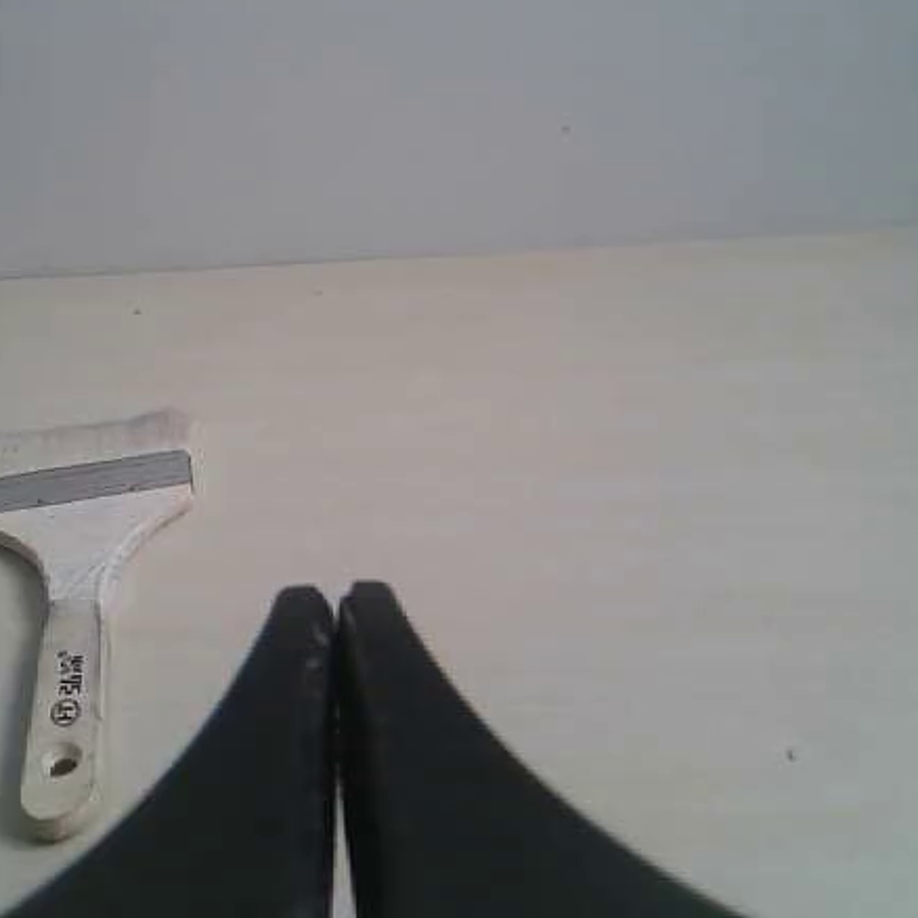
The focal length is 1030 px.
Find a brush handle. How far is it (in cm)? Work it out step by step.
Location: (59, 780)
Edge pixels: (31, 717), (98, 721)
Span in the image = √((98 − 31)² + (721 − 717)²) = 67 px
Actual span ≈ 2.3 cm
Depth = focal length × actual span / span in the image = 1030 × 2.3 / 67 = 35.4 cm
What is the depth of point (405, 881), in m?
0.064
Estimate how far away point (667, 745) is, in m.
0.343
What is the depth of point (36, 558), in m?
0.439
